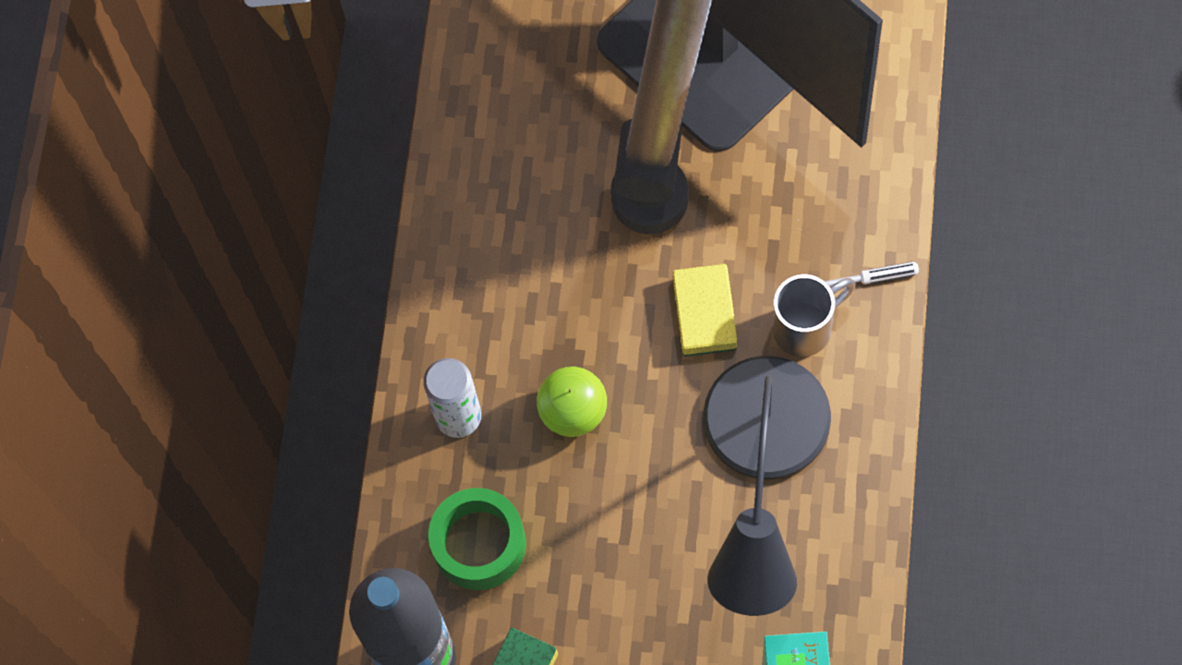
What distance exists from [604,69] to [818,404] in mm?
494

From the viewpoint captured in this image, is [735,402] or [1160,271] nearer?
[735,402]

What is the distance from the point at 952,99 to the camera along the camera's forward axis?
13.122 ft

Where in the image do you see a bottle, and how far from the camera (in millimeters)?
[400,621], 2606 millimeters

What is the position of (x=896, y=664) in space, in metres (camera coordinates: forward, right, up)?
(2.840, 0.335, -0.365)

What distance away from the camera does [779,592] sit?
8.552 feet

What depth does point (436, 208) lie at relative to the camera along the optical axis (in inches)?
119.94

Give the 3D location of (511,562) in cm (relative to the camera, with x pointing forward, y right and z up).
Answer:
(285.0, -8.8, -25.3)

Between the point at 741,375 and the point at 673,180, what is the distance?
0.24 meters

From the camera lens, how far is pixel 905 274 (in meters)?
2.98

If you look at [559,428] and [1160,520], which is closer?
[559,428]

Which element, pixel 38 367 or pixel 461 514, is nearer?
pixel 38 367

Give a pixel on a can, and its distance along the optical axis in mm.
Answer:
(452, 397), 2826 mm

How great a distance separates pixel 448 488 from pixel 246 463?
29.99 inches

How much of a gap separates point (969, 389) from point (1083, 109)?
49.2cm

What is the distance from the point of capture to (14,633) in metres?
2.58

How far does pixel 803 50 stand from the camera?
2819 mm

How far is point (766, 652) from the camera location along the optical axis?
8.759ft

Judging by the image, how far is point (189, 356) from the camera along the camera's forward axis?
3229 mm
